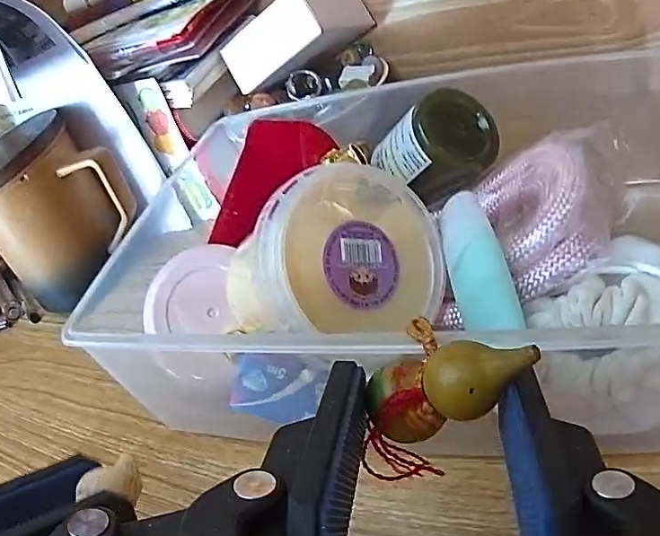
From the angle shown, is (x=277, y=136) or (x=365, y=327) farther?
(x=277, y=136)

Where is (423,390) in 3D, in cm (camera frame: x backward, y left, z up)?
(-11.3, -1.9, -2.6)

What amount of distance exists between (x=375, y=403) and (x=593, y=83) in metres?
0.192

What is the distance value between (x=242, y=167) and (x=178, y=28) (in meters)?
0.092

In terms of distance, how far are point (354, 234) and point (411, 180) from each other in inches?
2.56

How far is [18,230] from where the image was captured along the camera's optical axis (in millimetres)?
317

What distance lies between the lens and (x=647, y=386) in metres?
0.130

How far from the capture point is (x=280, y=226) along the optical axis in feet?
0.550

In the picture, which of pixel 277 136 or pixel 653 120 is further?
pixel 277 136

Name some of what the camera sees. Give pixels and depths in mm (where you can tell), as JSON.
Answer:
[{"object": "dark green jar", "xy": [444, 134], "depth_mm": 221}, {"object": "small olive-green gourd charm", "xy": [473, 376], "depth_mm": 105}, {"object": "white drawstring bag", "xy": [626, 295], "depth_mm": 144}, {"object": "red pouch", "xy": [266, 176]}, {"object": "pink coiled cord", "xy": [554, 206]}, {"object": "purple label", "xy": [346, 257], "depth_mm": 180}]

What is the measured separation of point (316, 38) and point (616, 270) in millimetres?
222

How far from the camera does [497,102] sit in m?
0.247

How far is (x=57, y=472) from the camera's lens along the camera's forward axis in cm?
15.8

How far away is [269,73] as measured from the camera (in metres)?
0.326

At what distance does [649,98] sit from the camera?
0.719 feet

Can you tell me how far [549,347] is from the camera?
12.5cm

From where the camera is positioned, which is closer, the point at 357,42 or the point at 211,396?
the point at 211,396

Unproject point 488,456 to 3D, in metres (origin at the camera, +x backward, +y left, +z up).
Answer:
(-0.188, -0.055, -0.069)
